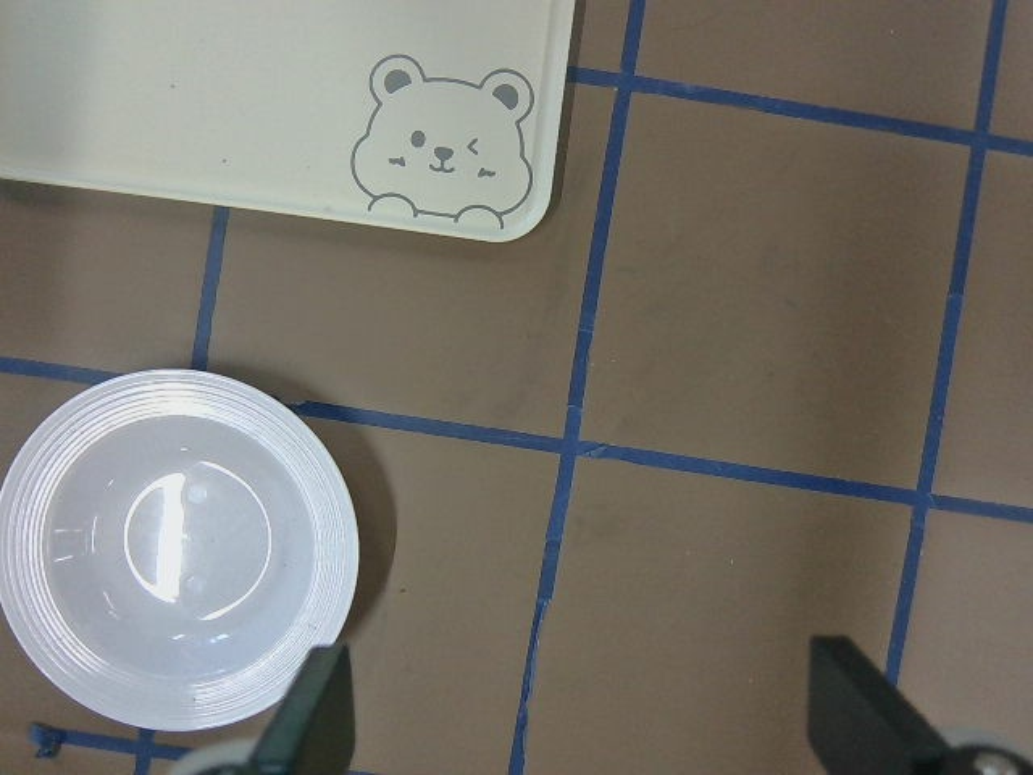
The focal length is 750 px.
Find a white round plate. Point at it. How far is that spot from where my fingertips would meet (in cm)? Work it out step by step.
Where the fingertips would meet: at (576, 663), depth ≈ 16.0 cm
White round plate: at (181, 536), depth ≈ 48.3 cm
Forward = object depth - fingertip depth = 48.3 - 16.0 = 32.3 cm
Right of the fingertips ≈ -23.4 cm
Down from the fingertips ≈ 4.0 cm
Total distance = √(forward² + right² + down²) = √(32.3² + (-23.4)² + 4.0²) = 40.1 cm
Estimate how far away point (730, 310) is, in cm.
49.0
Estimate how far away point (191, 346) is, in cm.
48.4
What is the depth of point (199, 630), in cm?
48.3
